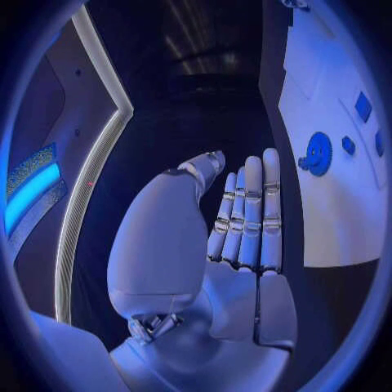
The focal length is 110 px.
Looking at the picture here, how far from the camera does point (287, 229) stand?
0.851 feet

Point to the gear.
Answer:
(318, 155)
